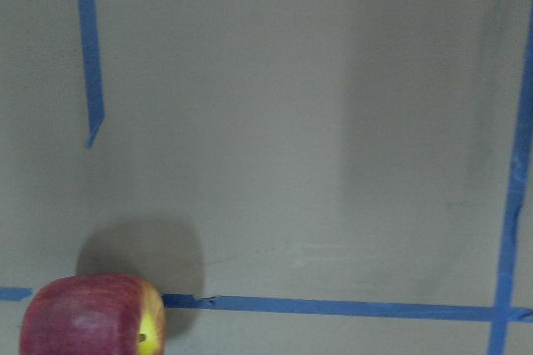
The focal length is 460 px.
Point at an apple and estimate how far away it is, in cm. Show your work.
Position in the image: (91, 328)
Edges: (20, 339), (164, 339)
Size in the image = 164 - 20 = 144 px
Physical size ≈ 7.6 cm
Distance = focal length × physical size / size in the image = 460 × 7.6 / 144 = 24.3 cm
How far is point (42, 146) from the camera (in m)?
0.28
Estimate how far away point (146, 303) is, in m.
0.26
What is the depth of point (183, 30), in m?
0.25
